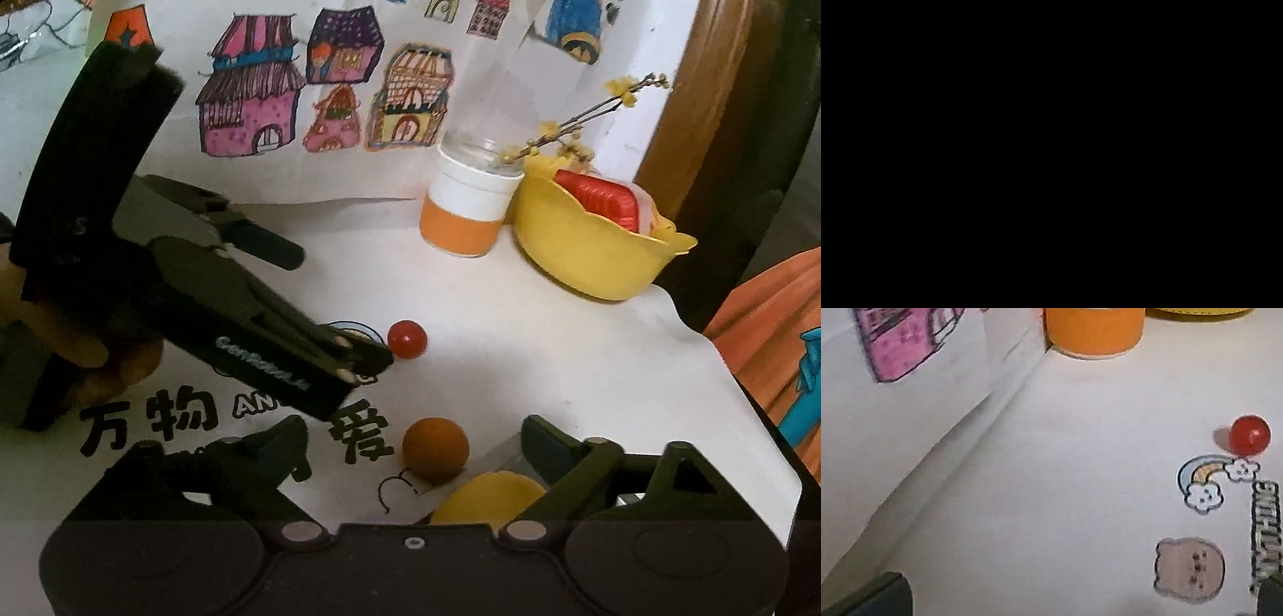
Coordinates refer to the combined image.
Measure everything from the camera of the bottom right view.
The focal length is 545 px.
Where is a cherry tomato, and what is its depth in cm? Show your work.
Pixel: (1251, 436)
Edge pixels: (1241, 457), (1257, 415)
Size in pixels = sqrt((1257 - 1241)^2 + (457 - 415)^2) = 45 px
True size: about 2.5 cm
Distance from the camera = focal length * true size / size in pixels = 545 * 2.5 / 45 = 30.3 cm
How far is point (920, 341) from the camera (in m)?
0.229
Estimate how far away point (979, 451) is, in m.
0.304
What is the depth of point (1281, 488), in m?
0.278
